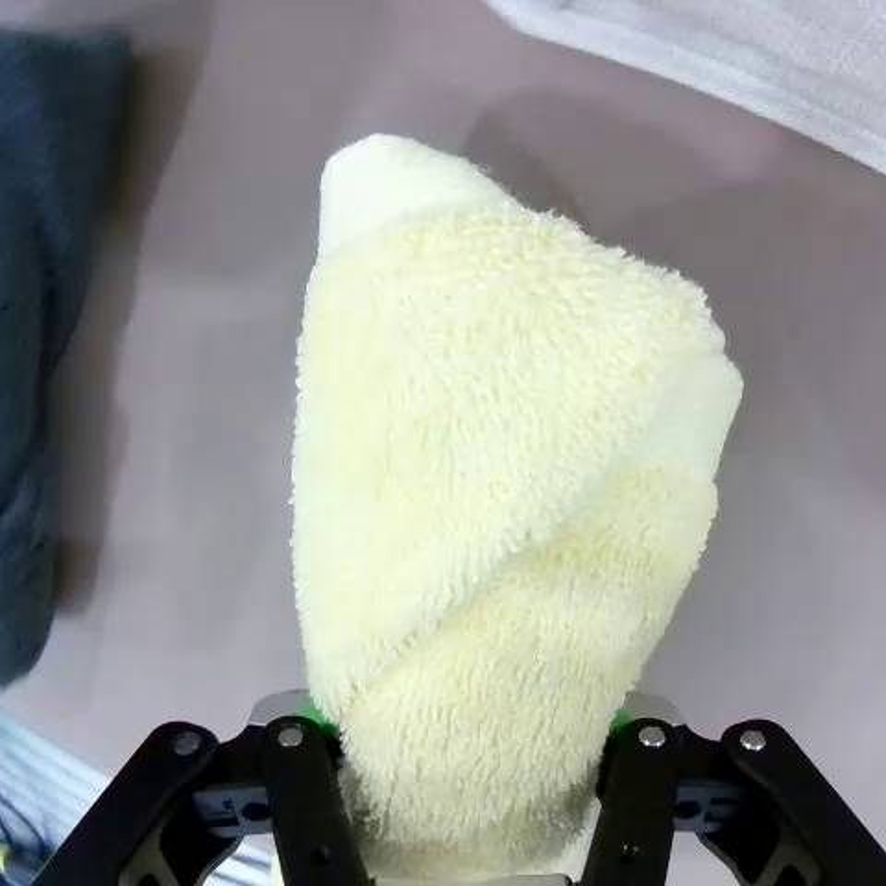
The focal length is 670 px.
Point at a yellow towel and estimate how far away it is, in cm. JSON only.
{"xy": [517, 388], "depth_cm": 9.3}
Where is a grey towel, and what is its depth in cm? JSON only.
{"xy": [10, 115], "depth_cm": 11.3}
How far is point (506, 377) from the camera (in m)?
0.094
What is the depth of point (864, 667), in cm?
18.9
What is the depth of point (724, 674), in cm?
19.5
